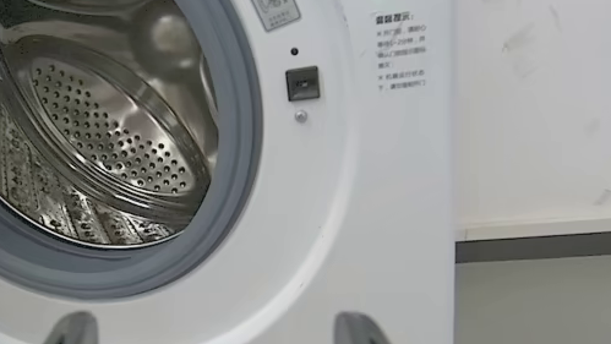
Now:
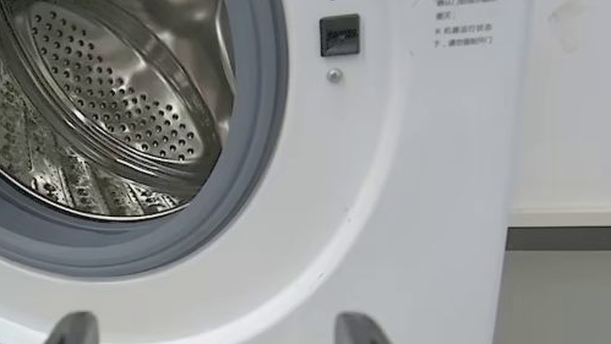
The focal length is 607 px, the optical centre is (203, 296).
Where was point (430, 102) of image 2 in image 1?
[380, 134]
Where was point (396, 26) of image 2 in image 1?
[347, 74]
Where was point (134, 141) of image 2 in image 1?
[130, 178]
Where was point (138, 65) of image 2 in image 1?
[131, 109]
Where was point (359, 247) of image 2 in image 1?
[332, 259]
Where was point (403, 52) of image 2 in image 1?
[355, 95]
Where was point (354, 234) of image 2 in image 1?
[327, 248]
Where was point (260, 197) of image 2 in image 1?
[245, 221]
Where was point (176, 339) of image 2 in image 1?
out of view
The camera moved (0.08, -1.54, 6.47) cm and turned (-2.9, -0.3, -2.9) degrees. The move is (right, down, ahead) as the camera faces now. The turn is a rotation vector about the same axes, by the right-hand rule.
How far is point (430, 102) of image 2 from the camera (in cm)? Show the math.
In image 1: (380, 134)
Lens distortion: small
Without the rotation = (380, 134) rotated by (2.9, 0.3, 2.9) degrees = (395, 110)
Disparity in x = 395 - 430 = -35 px
Pixels from centre = 395 - 203 = 192 px
Depth = (focal length · move right - pixels from centre · move ahead) / disparity = (607 · 0.08 - 192 · 6.47) / (-35) = (48.56 - 1242.24) / (-35) = -1193.68 / (-35) = 34.1 cm
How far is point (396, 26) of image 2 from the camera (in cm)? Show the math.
In image 1: (347, 74)
Lens distortion: small
Without the rotation = (347, 74) rotated by (2.9, 0.3, 2.9) degrees = (365, 46)
Disparity in x = 365 - 396 = -31 px
Pixels from centre = 365 - 203 = 162 px
Depth = (focal length · move right - pixels from centre · move ahead) / disparity = (607 · 0.08 - 162 · 6.47) / (-31) = (48.56 - 1048.14) / (-31) = -999.58 / (-31) = 32.2 cm
